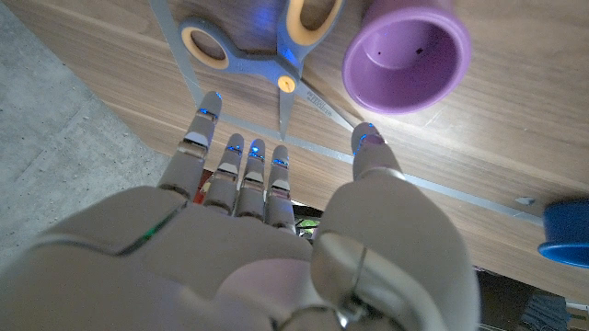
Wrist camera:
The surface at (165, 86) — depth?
0.27 m
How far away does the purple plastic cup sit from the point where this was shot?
0.14 m
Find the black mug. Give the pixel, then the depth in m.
I can't answer that: there isn't a black mug in the photo.
